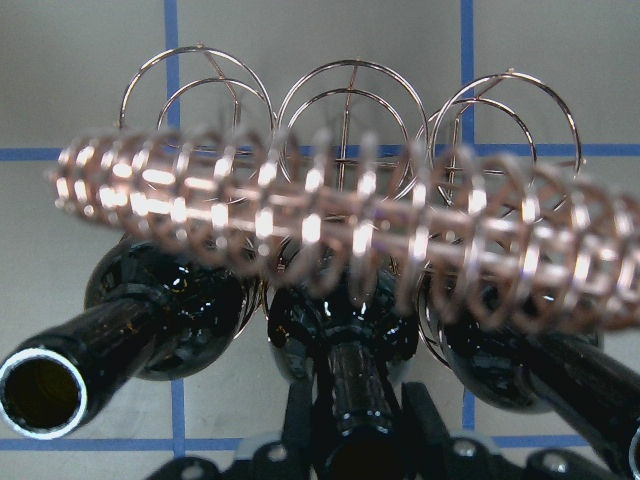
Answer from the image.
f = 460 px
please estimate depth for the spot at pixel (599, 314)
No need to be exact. 12 cm
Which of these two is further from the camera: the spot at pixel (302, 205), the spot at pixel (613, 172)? the spot at pixel (613, 172)
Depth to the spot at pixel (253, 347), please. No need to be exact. 38 cm
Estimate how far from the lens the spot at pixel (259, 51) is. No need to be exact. 37 cm
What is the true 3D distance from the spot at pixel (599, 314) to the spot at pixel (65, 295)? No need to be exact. 38 cm
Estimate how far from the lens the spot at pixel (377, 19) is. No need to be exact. 37 cm
